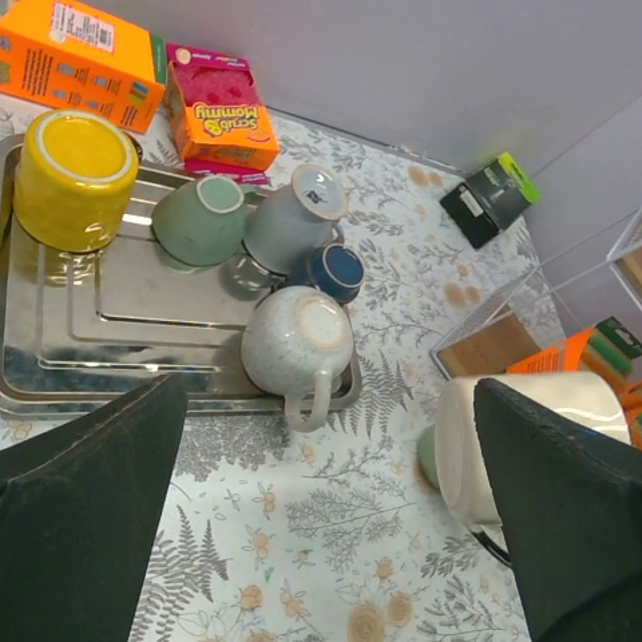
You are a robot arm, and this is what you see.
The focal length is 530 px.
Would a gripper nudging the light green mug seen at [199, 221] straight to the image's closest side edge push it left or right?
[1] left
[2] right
[1] left
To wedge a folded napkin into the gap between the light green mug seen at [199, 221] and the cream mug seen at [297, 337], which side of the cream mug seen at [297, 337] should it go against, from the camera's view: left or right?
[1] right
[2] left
[2] left
